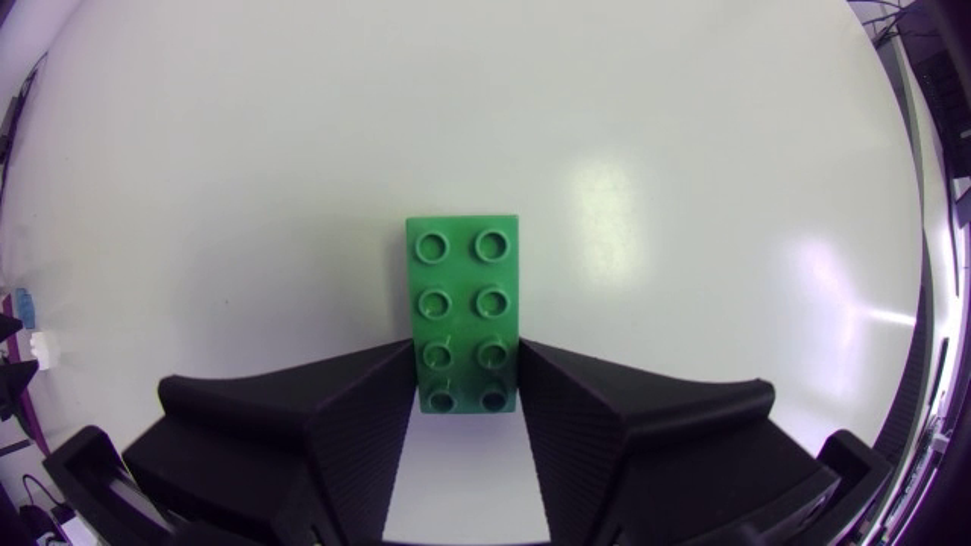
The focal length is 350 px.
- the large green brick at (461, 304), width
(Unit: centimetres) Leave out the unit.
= 3
